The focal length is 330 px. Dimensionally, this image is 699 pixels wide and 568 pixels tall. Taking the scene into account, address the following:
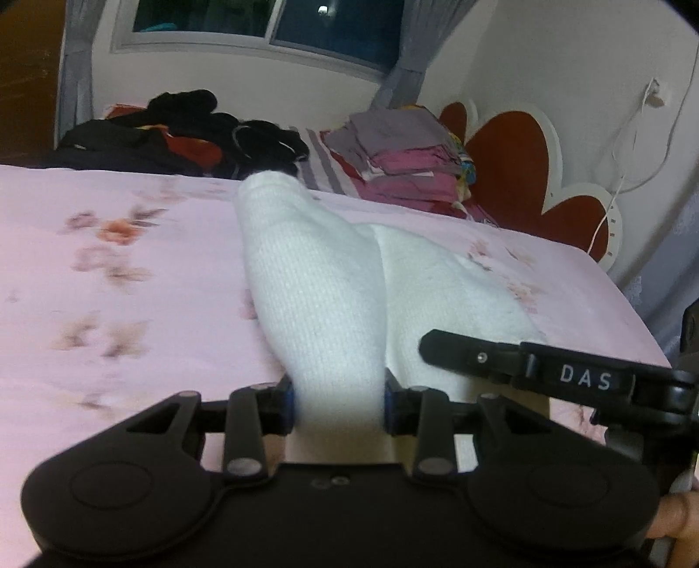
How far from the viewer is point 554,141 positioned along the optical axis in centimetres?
107.5

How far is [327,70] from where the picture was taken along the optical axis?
1.552 metres

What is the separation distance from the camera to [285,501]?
5.1cm

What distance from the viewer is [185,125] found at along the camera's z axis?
1048 mm

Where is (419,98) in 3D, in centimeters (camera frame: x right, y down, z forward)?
(50.3, -126.8, 175.4)

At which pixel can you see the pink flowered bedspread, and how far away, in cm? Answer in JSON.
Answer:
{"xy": [131, 284], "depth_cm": 28.4}

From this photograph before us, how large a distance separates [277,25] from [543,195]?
5.360ft

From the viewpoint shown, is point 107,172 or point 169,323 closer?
point 169,323

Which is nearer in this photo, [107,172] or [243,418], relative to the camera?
[243,418]

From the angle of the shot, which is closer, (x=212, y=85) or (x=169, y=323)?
(x=169, y=323)

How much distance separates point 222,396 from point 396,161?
1.334 m

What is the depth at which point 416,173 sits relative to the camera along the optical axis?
135.4 cm

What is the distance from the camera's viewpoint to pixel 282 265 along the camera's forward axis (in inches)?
6.38

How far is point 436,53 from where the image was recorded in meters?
1.517

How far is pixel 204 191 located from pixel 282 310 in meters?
0.385

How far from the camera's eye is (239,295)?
0.324 m

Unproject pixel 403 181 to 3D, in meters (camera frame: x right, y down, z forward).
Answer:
(0.274, -0.503, 1.337)

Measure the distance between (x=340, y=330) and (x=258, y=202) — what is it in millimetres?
101
